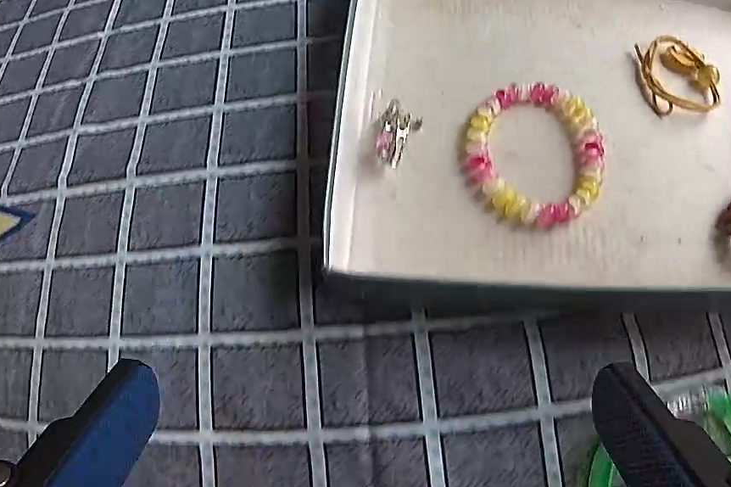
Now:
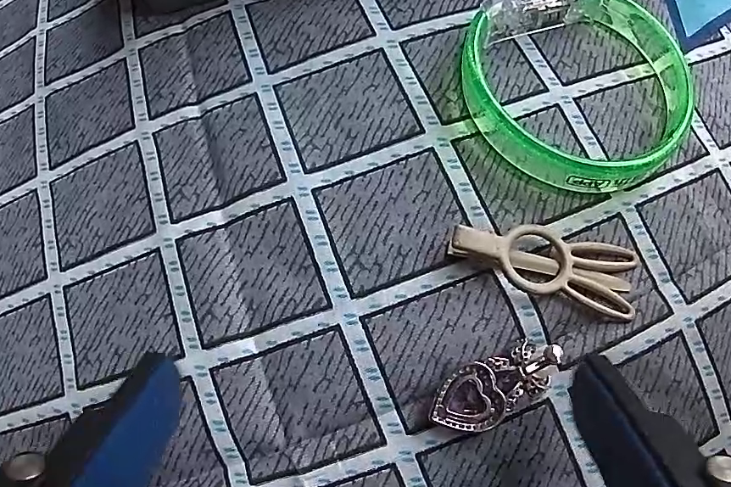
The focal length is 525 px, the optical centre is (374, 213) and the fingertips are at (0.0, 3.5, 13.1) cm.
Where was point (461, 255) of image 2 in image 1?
out of view
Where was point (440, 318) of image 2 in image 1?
out of view
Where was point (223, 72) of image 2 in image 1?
[397, 402]
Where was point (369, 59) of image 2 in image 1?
[525, 429]
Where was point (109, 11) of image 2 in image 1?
[286, 274]
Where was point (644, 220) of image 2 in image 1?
out of view
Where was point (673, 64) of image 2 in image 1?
out of view
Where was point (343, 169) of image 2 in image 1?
out of view
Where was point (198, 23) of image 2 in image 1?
[380, 335]
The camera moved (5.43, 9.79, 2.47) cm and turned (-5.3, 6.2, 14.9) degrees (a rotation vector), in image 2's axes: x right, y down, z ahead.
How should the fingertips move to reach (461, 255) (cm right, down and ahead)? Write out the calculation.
Match in image 1: out of view, so can't triangulate
Depth by eye ≈ 13.7 cm
Right of the camera = (x - centre x) * depth / focal length = (461 - 374) * 13.7 / 525 = 2.3 cm
Down from the camera = (y - centre y) * depth / focal length = (255 - 213) * 13.7 / 525 = 1.1 cm
From the fingertips = (right, down, depth) - fingertips = (2.3, 1.1, 13.7) - (0.0, 3.5, 13.1) = (2.3, -2.4, 0.6) cm
Between the fingers? no
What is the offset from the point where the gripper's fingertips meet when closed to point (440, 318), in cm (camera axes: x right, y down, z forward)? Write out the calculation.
Match in image 1: out of view, so can't triangulate
Depth by eye ≈ 13.3 cm
Right of the camera = (x - centre x) * depth / focal length = (440 - 374) * 13.3 / 525 = 1.7 cm
Down from the camera = (y - centre y) * depth / focal length = (318 - 213) * 13.3 / 525 = 2.7 cm
From the fingertips = (right, down, depth) - fingertips = (1.7, 2.7, 13.3) - (0.0, 3.5, 13.1) = (1.7, -0.8, 0.2) cm
Between the fingers? yes
